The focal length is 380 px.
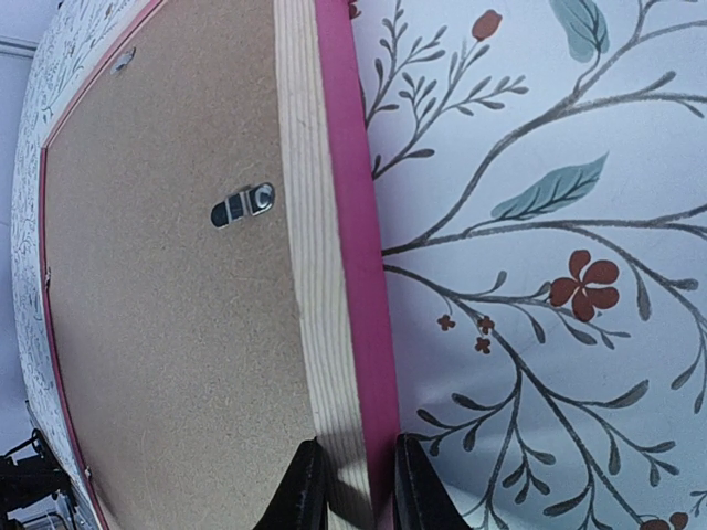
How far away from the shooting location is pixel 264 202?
0.108m

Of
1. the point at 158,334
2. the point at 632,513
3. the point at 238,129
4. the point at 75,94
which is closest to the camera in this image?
the point at 632,513

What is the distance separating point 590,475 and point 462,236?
2.71 inches

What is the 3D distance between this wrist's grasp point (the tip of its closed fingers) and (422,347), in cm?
3.5

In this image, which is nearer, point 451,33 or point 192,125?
point 451,33

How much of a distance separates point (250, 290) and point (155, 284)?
0.061 meters

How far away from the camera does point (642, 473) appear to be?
0.063 metres

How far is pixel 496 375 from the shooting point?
84mm

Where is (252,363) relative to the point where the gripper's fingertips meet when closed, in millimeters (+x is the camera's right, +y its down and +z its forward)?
(-34, -20, 20)

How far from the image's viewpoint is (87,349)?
0.649 feet

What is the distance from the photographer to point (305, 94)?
0.087 m

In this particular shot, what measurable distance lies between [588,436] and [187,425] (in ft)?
0.473

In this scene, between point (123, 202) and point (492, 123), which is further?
point (123, 202)

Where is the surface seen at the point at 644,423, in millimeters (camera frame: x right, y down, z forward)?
(67, 37, 64)

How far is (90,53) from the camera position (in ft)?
0.771

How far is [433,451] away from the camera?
0.093 metres

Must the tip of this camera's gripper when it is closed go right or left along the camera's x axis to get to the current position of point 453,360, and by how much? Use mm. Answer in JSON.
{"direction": "right", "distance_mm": 23}

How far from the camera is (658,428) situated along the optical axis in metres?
0.062

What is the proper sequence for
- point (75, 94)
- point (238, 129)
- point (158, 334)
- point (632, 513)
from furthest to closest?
point (75, 94), point (158, 334), point (238, 129), point (632, 513)

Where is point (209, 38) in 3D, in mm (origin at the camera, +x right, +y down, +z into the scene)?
(-58, -89, 123)

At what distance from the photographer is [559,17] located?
0.069 metres

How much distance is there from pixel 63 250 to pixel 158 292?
15.7 centimetres

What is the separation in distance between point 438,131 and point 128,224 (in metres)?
0.146

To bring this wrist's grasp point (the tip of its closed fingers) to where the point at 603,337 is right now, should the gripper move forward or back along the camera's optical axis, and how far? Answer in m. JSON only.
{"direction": "back", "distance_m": 0.023}

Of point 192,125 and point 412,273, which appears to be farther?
point 192,125

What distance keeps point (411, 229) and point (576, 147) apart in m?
0.045

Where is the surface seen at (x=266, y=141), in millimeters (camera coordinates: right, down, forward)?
(-27, -36, 107)
